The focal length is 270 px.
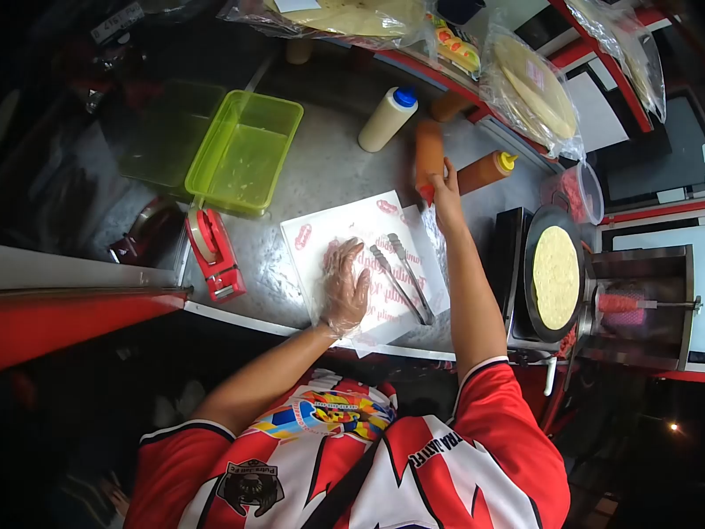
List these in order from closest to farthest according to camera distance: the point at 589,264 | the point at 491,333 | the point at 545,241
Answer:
the point at 491,333 < the point at 545,241 < the point at 589,264

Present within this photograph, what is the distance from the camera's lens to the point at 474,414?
287 mm

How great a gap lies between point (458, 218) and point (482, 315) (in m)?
0.175

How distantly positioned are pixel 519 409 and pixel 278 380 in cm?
34.9

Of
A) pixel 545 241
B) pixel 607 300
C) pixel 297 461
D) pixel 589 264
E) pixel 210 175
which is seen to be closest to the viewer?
pixel 297 461

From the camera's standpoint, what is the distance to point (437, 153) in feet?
1.698

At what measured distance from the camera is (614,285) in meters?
0.680

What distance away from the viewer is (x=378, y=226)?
21.66 inches

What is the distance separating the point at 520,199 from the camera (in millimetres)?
720

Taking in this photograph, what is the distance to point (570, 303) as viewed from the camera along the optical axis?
54.7cm

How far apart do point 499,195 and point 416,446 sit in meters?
0.696

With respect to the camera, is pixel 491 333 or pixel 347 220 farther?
pixel 347 220

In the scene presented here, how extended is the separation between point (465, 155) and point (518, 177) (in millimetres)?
258

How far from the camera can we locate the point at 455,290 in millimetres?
455

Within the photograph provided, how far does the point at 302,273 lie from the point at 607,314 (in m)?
1.087

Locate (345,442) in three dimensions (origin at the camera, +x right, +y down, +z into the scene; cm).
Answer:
(-0.9, 20.4, 26.3)

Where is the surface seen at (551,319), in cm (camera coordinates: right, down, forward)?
(47.6, 13.0, 51.2)

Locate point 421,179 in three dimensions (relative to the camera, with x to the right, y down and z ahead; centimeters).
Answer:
(13.7, -17.0, 50.9)

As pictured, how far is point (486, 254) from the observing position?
0.646 metres

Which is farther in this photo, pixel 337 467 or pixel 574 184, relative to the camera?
pixel 574 184

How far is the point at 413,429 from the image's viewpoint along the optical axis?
276mm

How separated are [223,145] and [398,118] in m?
0.337

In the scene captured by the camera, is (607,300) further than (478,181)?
Yes
